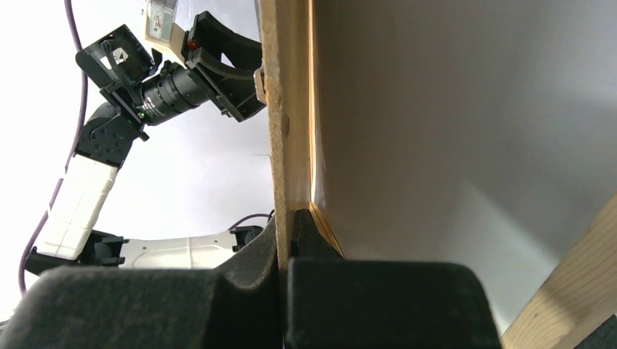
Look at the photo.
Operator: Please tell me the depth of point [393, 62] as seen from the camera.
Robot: About 199 millimetres.
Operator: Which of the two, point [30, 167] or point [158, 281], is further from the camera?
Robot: Point [30, 167].
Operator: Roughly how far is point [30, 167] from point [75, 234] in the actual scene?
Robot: About 403 millimetres.
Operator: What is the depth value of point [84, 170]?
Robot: About 425 millimetres.
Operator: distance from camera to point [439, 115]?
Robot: About 168 millimetres.
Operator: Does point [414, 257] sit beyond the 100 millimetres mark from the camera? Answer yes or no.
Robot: Yes.
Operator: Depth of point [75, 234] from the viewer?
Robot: About 457 millimetres.
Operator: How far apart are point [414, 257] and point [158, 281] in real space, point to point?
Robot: About 208 millimetres.
